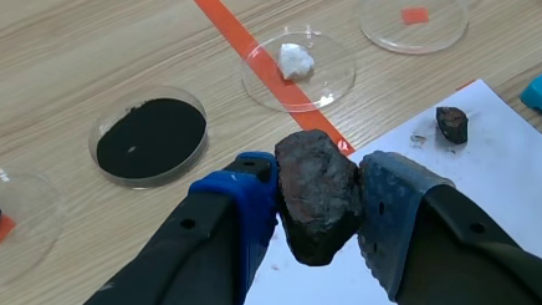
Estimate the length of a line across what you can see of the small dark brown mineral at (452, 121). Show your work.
Real size ≈ 2.2 cm
Edges: (452, 107), (452, 141)
Apparent size = 141 − 107 = 34 px
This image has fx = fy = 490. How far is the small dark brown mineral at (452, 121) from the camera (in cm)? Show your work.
Depth = focal length × real size / apparent size = 490 × 2.2 / 34 = 31.7 cm
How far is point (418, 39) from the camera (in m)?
0.396
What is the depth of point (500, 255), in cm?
8.1
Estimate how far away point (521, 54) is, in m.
0.377
